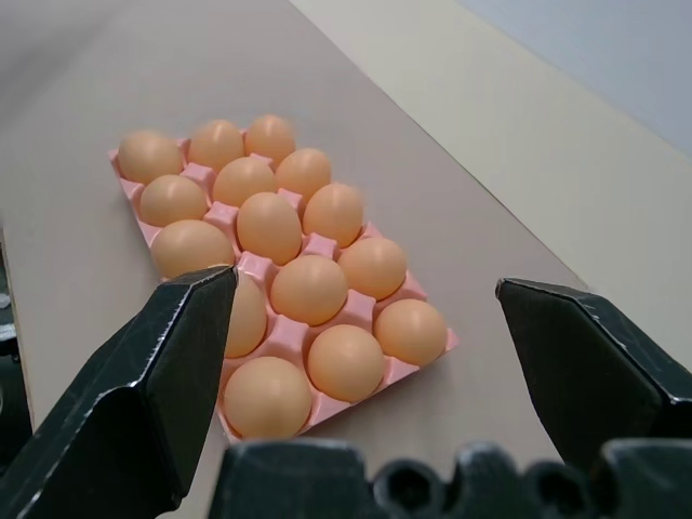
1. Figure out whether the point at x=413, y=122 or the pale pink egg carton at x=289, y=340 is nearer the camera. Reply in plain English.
The pale pink egg carton at x=289, y=340 is the nearer one.
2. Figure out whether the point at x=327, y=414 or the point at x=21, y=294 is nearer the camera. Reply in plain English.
The point at x=327, y=414 is the nearer one.
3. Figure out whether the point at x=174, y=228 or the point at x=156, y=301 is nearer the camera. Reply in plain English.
The point at x=156, y=301 is the nearer one.
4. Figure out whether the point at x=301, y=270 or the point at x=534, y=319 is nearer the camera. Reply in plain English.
The point at x=534, y=319 is the nearer one.
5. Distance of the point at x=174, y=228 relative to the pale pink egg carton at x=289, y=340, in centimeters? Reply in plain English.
They're about 9.0 centimeters apart.
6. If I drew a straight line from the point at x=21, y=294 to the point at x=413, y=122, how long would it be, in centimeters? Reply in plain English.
roughly 38.9 centimeters
